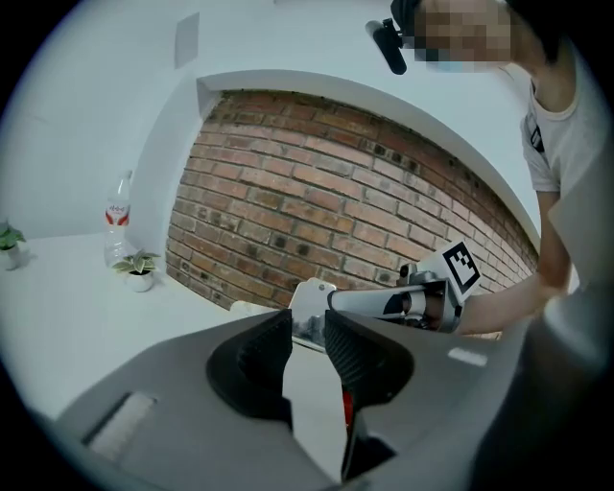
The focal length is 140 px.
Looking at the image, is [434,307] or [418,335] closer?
[418,335]

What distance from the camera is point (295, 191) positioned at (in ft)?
1.44

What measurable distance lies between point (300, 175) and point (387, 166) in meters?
0.29

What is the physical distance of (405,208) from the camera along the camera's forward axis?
0.43 m

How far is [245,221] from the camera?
17.83 inches

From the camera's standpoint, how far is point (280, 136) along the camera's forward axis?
427 millimetres

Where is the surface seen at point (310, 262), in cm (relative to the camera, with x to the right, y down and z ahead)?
(0.3, 6.1, 45.6)

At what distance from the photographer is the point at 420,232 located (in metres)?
0.43

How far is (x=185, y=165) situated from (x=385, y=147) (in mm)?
771

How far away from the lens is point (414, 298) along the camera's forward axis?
0.421 ft

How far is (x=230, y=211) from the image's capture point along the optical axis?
0.45 metres

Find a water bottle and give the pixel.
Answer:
(116, 224)

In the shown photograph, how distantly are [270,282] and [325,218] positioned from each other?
27.8cm

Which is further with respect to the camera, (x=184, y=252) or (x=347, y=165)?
(x=184, y=252)

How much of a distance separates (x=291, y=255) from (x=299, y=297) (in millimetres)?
299

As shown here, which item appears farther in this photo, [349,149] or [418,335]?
[349,149]

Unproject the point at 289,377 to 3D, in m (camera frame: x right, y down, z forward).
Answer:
(-0.031, 0.208, 0.175)

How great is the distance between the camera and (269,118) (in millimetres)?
421
